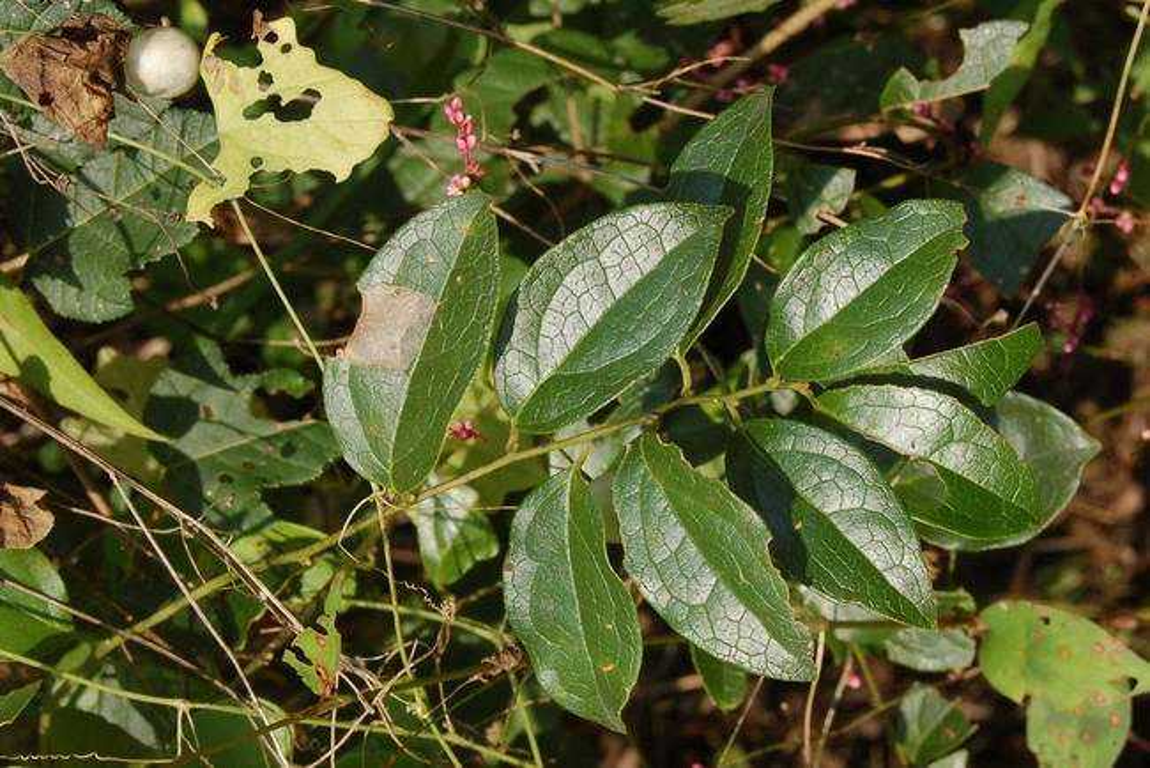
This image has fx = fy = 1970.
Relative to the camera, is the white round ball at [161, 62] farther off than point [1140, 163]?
No
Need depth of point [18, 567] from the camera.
44.9 cm
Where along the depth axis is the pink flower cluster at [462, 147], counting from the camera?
45.2 cm
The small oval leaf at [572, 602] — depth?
40.4 cm
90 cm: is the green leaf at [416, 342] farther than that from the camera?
No
